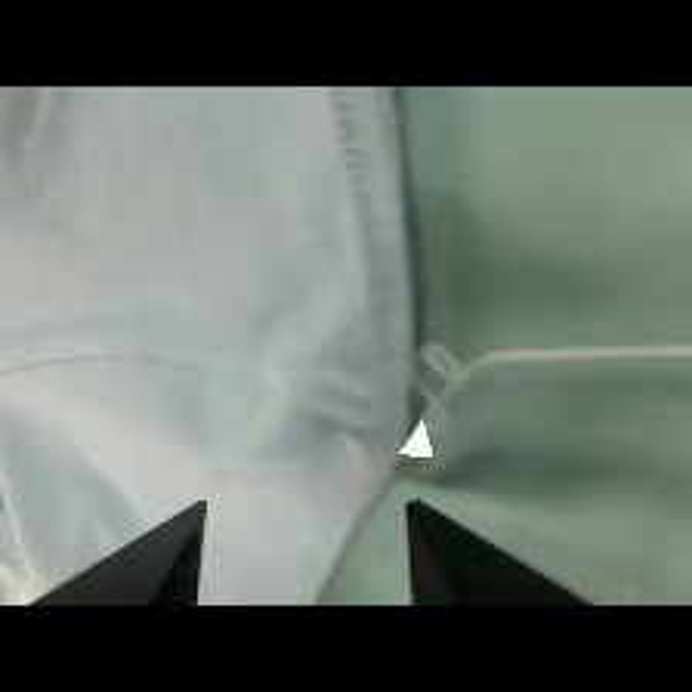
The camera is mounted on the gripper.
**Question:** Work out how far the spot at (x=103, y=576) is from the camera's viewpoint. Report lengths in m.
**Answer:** ~0.141 m

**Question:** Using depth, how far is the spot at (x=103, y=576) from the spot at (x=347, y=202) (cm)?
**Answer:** ~8.8 cm

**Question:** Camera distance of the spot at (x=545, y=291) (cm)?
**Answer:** ~12.3 cm

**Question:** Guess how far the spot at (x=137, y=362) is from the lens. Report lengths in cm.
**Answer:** ~19.8 cm

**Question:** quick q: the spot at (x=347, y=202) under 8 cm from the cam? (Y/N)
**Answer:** N

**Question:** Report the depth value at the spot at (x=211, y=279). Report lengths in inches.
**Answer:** ~6.5 in

